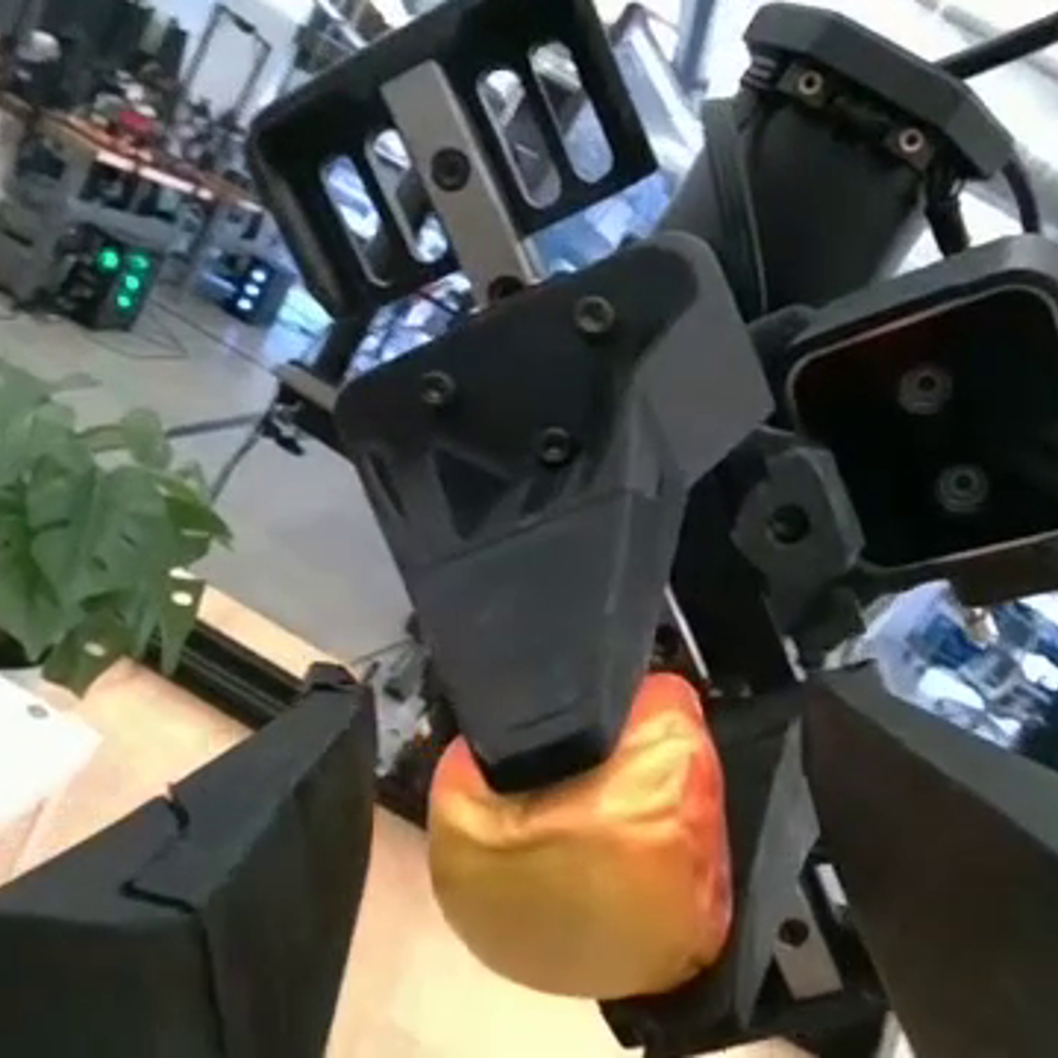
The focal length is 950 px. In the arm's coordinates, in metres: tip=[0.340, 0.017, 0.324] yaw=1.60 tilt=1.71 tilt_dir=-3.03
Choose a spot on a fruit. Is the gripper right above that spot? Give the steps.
Fruit: pixel (580, 839)
Spot straight below the gripper: (585, 704)
Gap right in the picture ≈ -0.001 m
Gap up in the picture ≈ -0.025 m
Picture right, in the arm's axes = (cos(yaw), sin(yaw)) = (cos(1.60), sin(1.60)) = (-0.029, 1.000)
Picture up, in the arm's axes = (-sin(yaw), cos(yaw)) = (-1.000, -0.029)
Move = gap right * picture right + gap up * picture up = -0.001 * (-0.029, 1.000) + (-0.025) * (-1.000, -0.029) = (0.025, 0.000) m
Target = tip + move = (0.340, 0.017) + (0.025, 0.000) = (0.365, 0.017) m
Distance to move = sqrt(0.025^2 + 0.000^2) = 0.025 m
Lined up (within 0.02 m)? 0.025 >= 0.02, so no
